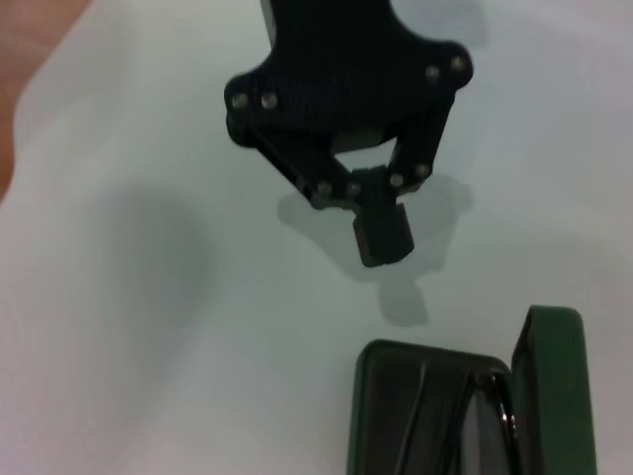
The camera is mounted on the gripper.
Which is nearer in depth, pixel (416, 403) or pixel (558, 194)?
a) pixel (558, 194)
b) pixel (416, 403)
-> b
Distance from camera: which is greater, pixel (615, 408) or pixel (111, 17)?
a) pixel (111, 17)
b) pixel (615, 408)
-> a
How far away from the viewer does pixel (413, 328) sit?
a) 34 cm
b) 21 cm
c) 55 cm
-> a
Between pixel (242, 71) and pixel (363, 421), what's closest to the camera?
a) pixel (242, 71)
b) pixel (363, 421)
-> b
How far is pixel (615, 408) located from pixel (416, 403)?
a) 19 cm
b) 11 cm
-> b
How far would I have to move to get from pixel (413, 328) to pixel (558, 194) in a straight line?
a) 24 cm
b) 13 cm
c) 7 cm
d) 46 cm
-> b
